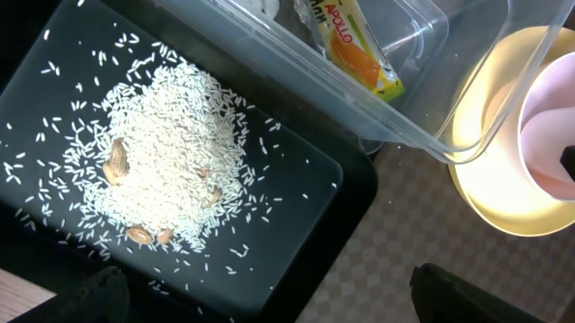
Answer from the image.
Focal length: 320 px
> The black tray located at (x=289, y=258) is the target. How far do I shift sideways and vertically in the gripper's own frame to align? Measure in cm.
1.9 right; 11.2 down
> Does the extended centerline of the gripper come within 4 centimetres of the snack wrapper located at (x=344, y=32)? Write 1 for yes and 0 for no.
0
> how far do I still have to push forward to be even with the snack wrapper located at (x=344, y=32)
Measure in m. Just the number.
0.191
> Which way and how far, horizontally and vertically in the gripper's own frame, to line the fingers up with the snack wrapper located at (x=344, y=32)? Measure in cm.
5.9 right; 6.3 up
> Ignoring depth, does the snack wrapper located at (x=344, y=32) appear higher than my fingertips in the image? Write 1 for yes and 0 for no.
1
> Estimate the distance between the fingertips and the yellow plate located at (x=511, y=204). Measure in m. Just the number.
0.309
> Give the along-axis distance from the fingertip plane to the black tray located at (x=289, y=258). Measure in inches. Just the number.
5.4
